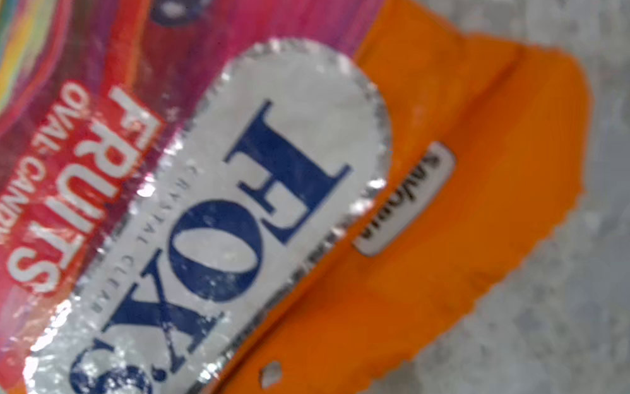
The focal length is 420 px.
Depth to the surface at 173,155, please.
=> It's 76 mm away.
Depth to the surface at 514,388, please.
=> It's 108 mm away.
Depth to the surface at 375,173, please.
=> It's 82 mm away.
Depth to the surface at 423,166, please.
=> It's 85 mm away.
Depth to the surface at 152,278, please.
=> It's 80 mm away.
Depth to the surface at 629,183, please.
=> It's 105 mm away.
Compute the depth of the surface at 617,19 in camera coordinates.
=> Around 103 mm.
